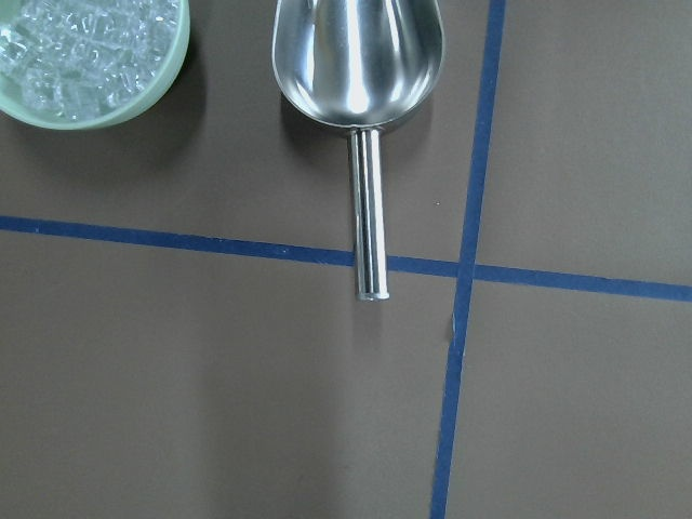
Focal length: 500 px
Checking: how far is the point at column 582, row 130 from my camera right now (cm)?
Approximately 31.2 cm.
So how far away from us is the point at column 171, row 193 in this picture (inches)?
Approximately 13.0 in.
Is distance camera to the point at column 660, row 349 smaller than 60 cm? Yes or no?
Yes.
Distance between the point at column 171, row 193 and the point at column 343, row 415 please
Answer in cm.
Approximately 18.5 cm.
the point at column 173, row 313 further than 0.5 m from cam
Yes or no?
No.
